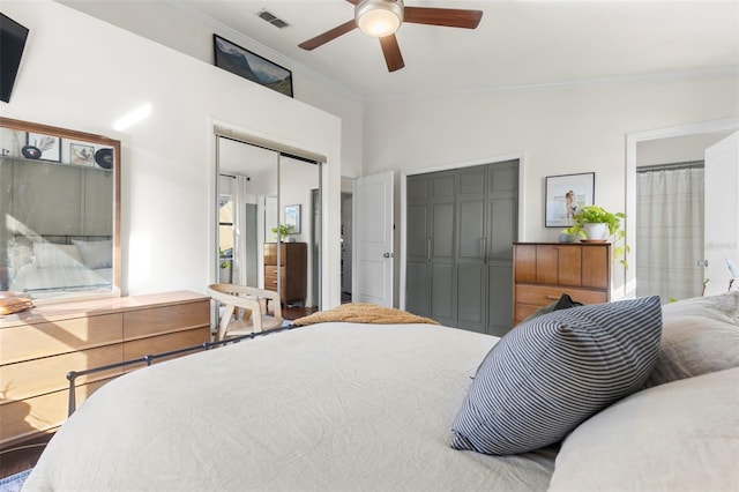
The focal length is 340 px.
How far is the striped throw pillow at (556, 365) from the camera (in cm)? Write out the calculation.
Edges: (451, 440), (661, 303)
Physical size ≈ 46.7 cm
Size in pixels = √((661 - 451)² + (440 - 303)²) = 251 px
Distance = focal length × physical size / size in pixels = 340 × 46.7 / 251 = 63.3 cm
